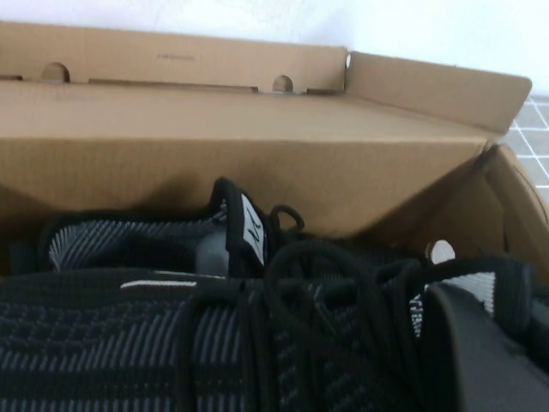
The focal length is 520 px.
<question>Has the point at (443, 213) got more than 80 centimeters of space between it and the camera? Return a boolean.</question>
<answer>false</answer>
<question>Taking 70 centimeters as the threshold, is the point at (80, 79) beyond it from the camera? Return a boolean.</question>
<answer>false</answer>
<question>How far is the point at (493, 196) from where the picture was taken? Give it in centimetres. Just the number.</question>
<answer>30.8</answer>
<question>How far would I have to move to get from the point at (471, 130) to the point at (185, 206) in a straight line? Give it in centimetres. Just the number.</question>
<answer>18.8</answer>
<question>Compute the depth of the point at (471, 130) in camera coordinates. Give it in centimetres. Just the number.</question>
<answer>33.0</answer>
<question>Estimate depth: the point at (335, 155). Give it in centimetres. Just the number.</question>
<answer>27.7</answer>
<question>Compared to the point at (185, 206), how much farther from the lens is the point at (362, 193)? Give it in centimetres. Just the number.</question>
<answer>4.1</answer>
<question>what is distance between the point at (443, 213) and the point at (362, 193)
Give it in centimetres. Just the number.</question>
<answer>7.0</answer>
